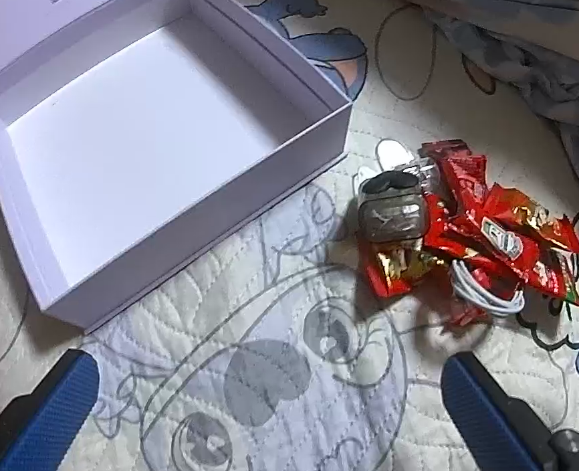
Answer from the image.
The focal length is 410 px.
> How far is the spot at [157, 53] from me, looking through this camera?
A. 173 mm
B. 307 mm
B.
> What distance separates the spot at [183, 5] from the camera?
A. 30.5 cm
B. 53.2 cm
A.
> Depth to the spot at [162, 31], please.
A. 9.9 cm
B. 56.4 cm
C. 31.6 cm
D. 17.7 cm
C.
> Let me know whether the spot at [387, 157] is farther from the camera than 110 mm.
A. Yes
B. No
A.
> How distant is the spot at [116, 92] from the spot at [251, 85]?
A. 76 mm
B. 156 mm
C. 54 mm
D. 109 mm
D.
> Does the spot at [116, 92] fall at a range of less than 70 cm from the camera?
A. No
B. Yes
B.
